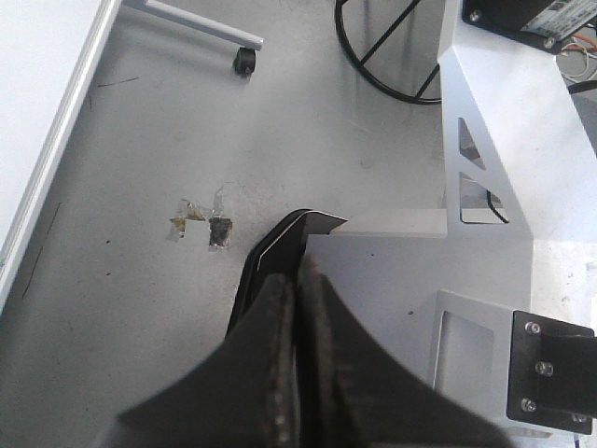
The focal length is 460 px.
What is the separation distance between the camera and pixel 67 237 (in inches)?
37.34

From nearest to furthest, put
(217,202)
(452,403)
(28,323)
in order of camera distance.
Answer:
(452,403) < (28,323) < (217,202)

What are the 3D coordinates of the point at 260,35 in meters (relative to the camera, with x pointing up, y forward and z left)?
(0.430, 1.175, 0.099)

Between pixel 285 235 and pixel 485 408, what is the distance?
63.7 cm

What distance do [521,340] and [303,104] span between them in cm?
91.1

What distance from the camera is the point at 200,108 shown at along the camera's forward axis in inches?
42.85

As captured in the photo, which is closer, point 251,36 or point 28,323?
point 28,323

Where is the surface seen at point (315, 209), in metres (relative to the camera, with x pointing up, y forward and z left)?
(-0.015, 1.102, -0.040)

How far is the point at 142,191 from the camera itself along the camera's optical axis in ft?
3.311

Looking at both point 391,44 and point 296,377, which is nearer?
point 296,377

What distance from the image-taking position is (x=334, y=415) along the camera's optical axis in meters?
0.070

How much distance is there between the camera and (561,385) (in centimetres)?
30.9

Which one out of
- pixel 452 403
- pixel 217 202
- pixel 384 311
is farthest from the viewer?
pixel 217 202

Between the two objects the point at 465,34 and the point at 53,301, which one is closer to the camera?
the point at 465,34

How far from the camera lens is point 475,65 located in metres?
0.382

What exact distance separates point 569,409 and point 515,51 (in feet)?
0.910

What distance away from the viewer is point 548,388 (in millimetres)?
318

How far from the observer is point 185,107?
1.079 metres

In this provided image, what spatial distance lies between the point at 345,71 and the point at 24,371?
98.6 centimetres

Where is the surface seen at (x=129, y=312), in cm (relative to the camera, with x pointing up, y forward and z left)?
(-22.3, 94.4, 34.9)

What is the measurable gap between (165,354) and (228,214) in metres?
0.322

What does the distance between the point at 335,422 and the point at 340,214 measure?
3.445 ft

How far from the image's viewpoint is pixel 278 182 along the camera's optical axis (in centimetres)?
109.5
